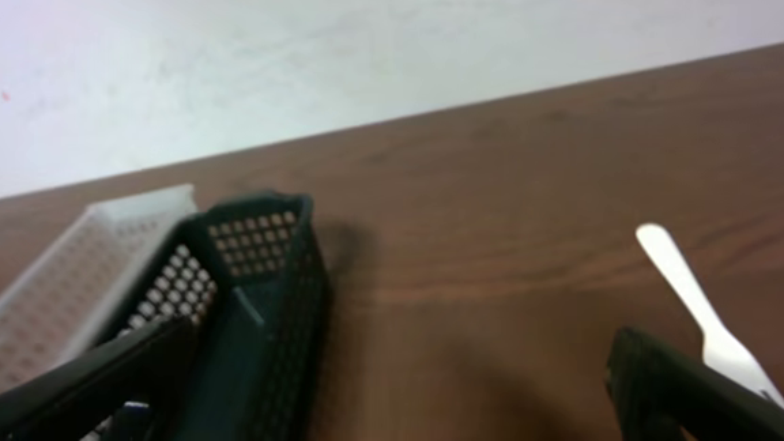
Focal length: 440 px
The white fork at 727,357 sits 0.252 m from the gripper's fingertips.
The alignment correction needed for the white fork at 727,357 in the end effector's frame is 0.188 m right and 0.118 m down.
